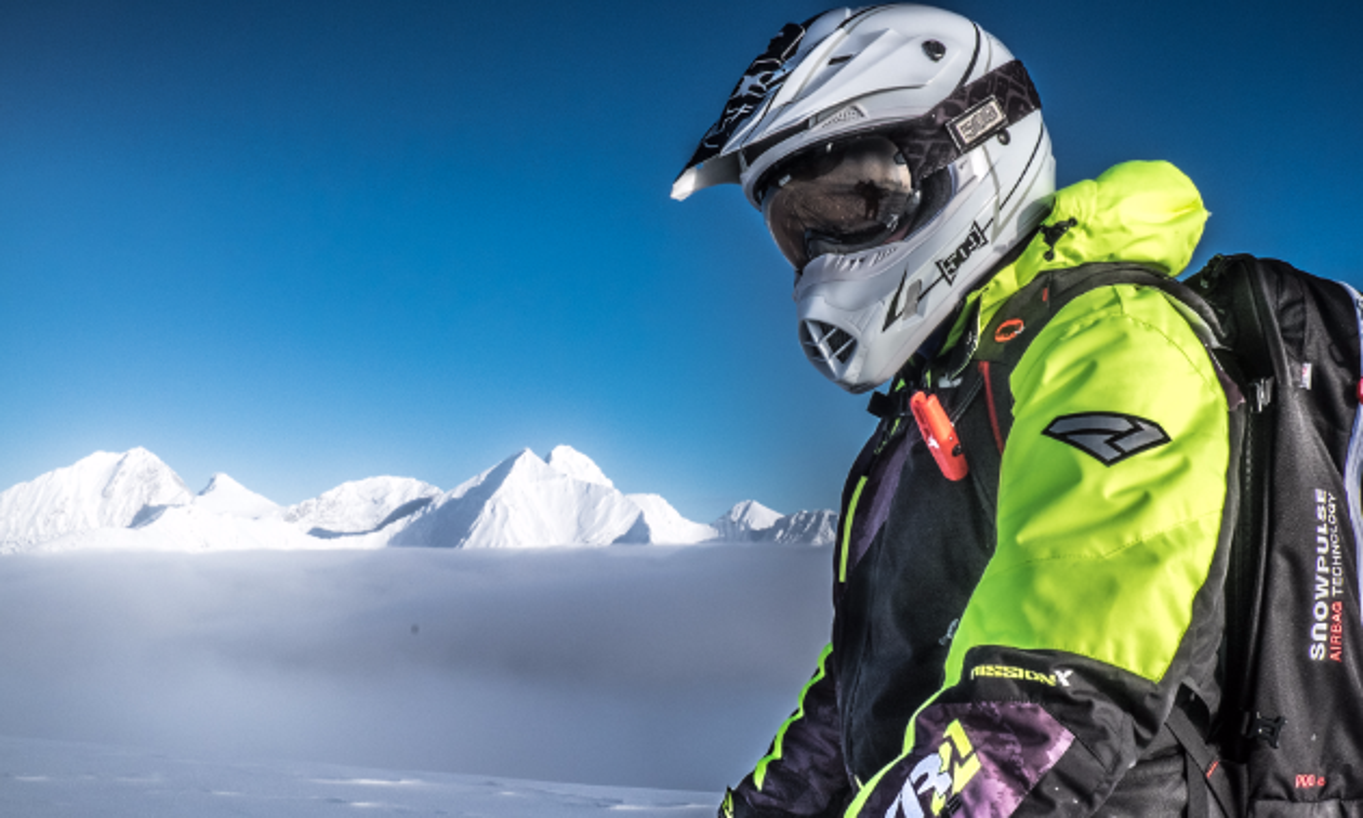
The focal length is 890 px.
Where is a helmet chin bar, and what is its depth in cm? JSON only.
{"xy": [920, 269], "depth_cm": 77.9}
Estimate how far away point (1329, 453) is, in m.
0.566
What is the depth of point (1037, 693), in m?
0.468
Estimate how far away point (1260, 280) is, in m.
0.599
